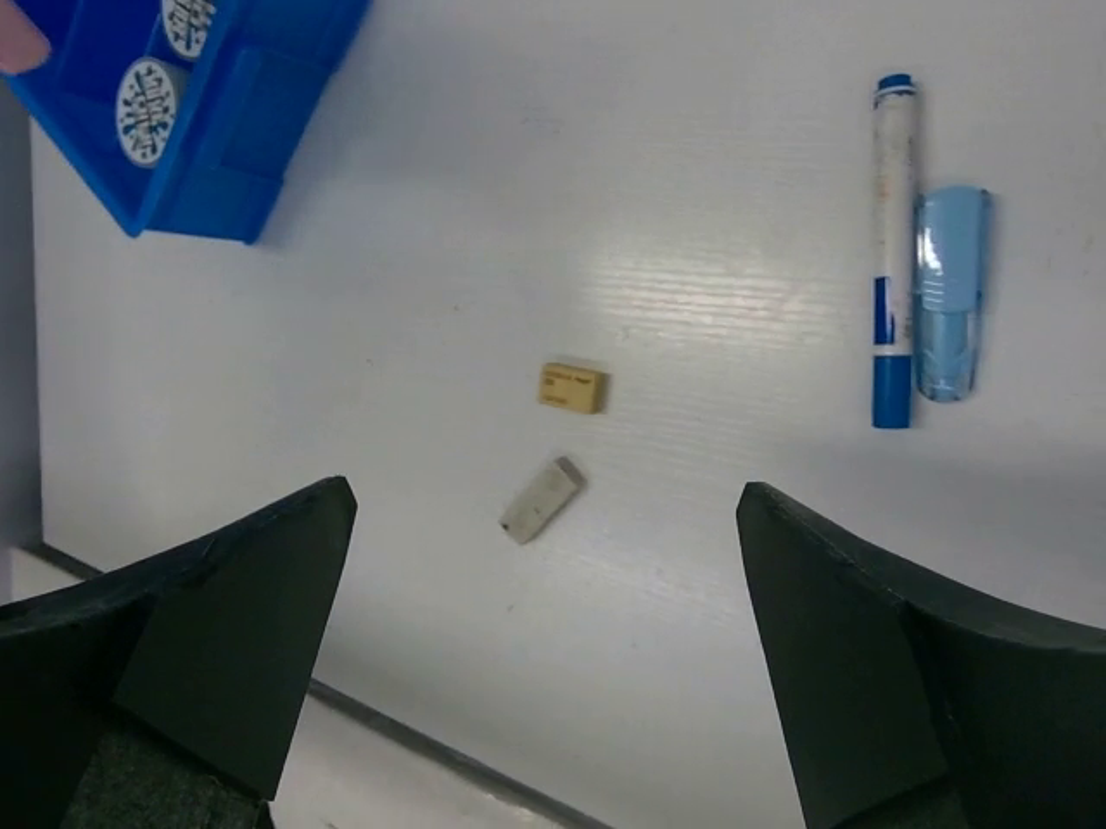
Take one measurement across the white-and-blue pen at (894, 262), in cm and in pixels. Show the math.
True size ≈ 14.3 cm
Endpoints: (894, 427), (896, 75)
Apparent size = √((896 - 894)² + (427 - 75)²) = 352 px
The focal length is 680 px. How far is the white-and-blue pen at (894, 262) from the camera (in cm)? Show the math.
Depth = focal length × true size / apparent size = 680 × 14.3 / 352 = 27.6 cm
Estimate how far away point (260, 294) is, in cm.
48.1
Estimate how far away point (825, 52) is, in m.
0.291
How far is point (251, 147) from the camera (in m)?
0.418
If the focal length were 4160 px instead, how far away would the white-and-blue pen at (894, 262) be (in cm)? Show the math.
Depth = focal length × true size / apparent size = 4160 × 14.3 / 352 = 169.0 cm
